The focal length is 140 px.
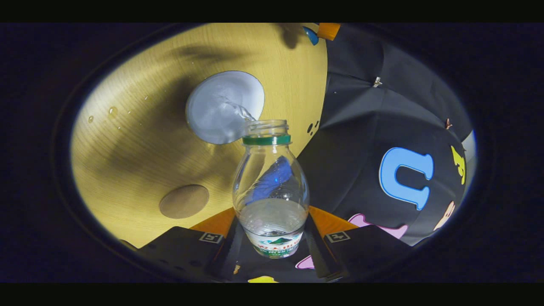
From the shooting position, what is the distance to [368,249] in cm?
5.0

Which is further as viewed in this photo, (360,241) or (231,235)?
(231,235)

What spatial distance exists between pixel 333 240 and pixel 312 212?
5.1 cm

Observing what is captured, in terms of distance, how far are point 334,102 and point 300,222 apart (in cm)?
59.8

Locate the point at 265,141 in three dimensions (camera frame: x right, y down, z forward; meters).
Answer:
(-0.002, -0.018, 0.087)

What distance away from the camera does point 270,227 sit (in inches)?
3.74

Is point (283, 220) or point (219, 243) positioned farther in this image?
point (283, 220)

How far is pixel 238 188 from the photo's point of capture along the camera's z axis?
0.326 ft

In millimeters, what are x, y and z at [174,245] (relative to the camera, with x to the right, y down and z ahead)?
(-57, 54, 55)

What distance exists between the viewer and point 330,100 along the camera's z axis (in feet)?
1.639

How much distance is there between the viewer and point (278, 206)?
3.65 inches

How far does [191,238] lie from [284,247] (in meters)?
0.082

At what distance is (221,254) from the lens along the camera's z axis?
0.203 feet

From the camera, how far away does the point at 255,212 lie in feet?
0.309

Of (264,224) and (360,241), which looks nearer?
(360,241)

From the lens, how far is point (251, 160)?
93mm
